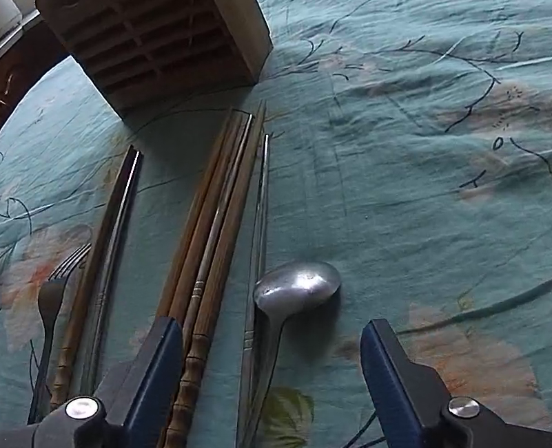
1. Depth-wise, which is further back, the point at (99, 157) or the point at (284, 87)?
The point at (99, 157)
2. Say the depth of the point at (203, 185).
About 9 inches
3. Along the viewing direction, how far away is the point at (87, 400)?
About 3 inches
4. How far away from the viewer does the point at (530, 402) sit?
About 4 inches
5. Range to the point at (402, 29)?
About 10 inches
